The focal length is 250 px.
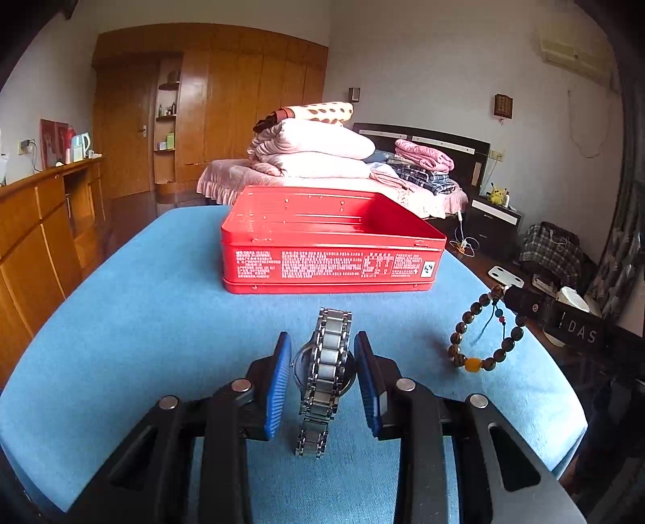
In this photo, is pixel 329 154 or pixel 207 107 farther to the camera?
pixel 207 107

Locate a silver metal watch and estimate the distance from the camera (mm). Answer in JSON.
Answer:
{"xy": [325, 371], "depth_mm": 102}

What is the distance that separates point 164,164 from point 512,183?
417.6cm

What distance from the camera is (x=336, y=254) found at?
9.33 inches

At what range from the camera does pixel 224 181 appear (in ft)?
5.32

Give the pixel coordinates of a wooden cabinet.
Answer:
(36, 226)

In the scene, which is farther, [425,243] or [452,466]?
[425,243]

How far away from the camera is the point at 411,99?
89.40 inches

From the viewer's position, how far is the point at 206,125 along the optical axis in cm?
258.4

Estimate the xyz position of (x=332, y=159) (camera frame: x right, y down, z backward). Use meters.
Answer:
(0.056, -0.639, -1.271)

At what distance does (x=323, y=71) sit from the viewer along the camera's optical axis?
3060mm

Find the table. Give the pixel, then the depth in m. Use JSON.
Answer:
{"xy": [141, 302], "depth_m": 0.205}

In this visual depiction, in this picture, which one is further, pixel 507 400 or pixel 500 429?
pixel 507 400

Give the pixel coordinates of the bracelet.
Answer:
(486, 335)

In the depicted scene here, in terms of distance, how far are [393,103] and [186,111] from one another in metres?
2.65

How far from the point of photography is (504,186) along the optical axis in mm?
1812

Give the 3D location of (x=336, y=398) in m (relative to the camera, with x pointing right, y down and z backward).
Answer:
(0.006, 0.055, -0.100)

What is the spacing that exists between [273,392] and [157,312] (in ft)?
0.62

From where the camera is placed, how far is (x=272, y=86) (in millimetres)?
2798

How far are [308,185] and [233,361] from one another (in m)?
1.06

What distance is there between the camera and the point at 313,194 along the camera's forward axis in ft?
1.38
